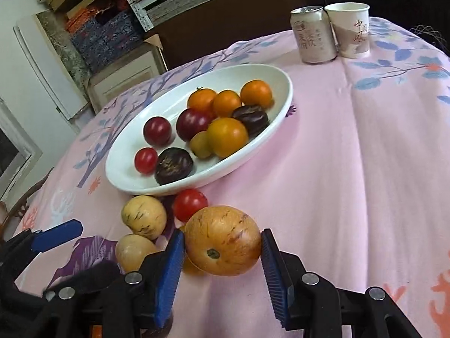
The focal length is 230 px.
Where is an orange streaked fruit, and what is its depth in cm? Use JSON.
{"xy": [224, 240], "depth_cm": 10.8}
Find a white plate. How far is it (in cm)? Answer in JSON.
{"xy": [132, 180], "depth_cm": 26.5}
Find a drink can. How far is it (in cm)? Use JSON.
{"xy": [313, 33], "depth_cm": 28.2}
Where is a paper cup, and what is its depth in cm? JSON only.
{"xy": [351, 30], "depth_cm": 25.1}
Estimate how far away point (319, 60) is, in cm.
31.3
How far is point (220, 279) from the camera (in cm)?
15.6
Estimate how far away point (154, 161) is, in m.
0.262
